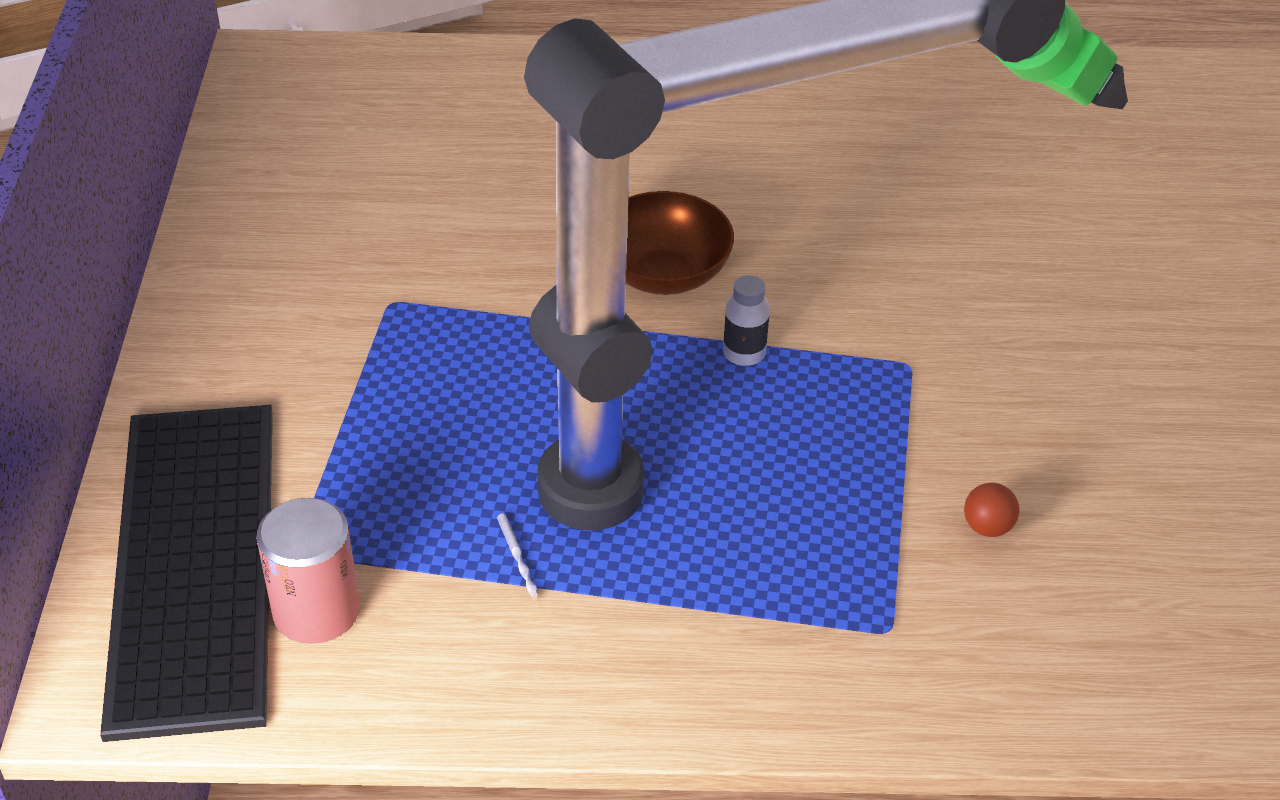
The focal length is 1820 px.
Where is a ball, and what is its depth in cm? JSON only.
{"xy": [991, 509], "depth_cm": 159.6}
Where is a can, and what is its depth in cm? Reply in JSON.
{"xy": [309, 570], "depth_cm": 146.0}
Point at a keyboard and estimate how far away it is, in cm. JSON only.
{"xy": [191, 577], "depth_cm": 156.3}
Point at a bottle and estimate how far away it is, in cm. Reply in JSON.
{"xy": [746, 322], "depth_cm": 173.4}
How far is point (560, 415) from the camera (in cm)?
156.9
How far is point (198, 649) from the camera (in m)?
1.51
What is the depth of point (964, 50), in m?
2.16
